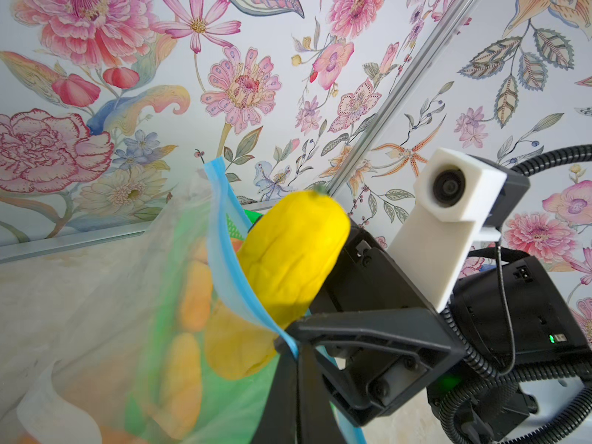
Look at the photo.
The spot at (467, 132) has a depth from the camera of 64 centimetres.
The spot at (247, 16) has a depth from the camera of 36 centimetres.
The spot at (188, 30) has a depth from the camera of 33 centimetres.
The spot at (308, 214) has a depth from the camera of 12 centimetres.
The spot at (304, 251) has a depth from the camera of 11 centimetres.
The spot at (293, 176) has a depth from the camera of 76 centimetres.
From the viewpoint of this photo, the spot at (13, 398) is 30 centimetres away.
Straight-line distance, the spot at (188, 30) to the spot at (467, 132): 66 centimetres.
